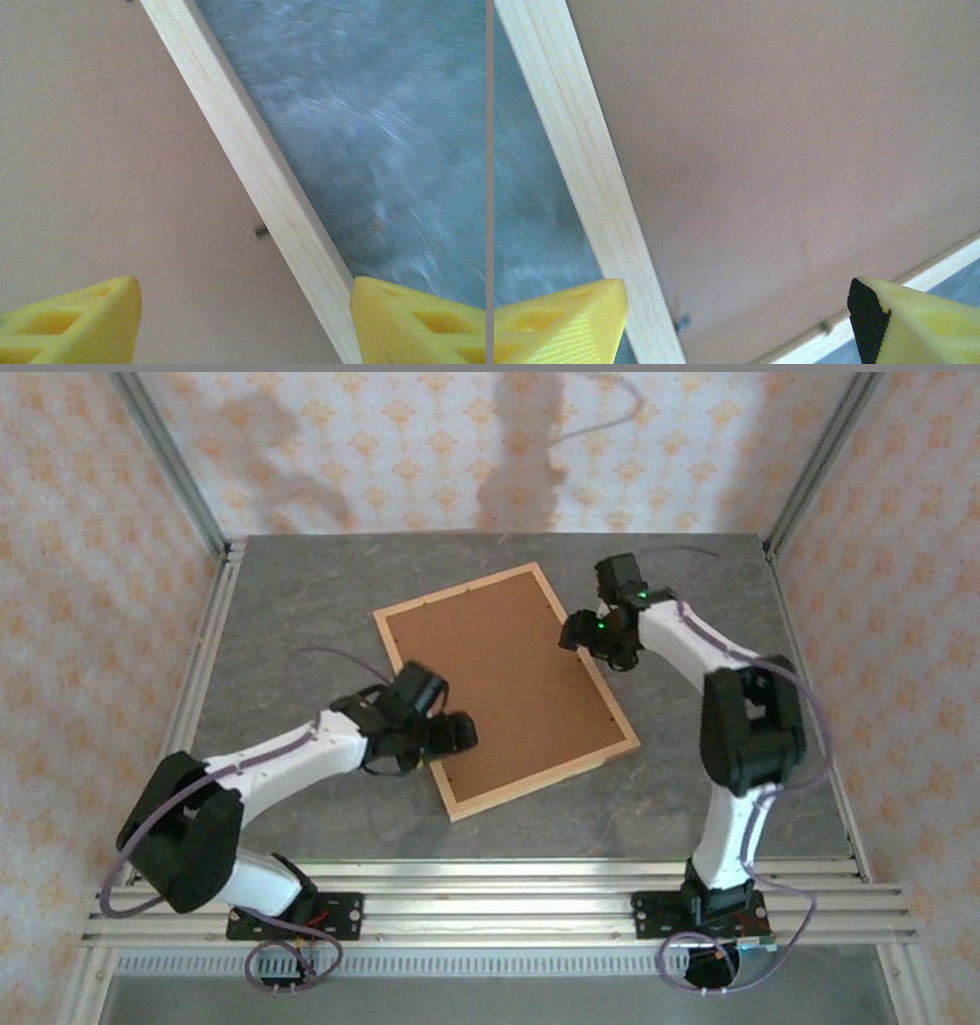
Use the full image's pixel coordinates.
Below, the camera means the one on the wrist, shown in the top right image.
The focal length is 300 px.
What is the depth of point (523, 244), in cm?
12.1
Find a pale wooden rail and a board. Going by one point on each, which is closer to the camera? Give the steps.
Pale wooden rail: pixel (585, 174), depth ≈ 11.6 cm
Board: pixel (783, 151), depth ≈ 16.2 cm
Compare the depths: 11.6 < 16.2
Closer: pale wooden rail
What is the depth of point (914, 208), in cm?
21.9
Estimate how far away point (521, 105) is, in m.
0.11
